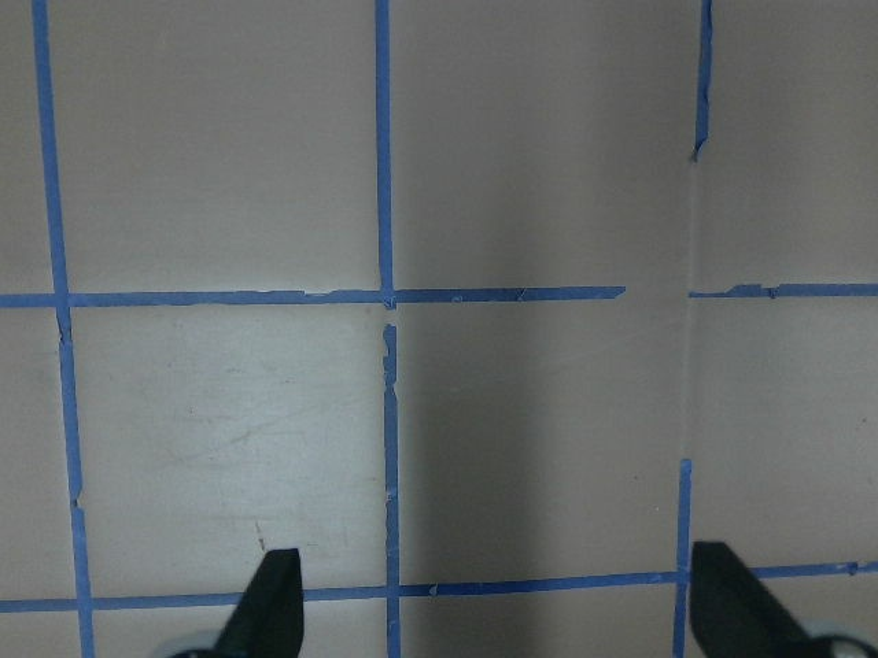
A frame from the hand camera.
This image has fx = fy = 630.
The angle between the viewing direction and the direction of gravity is 8 deg.
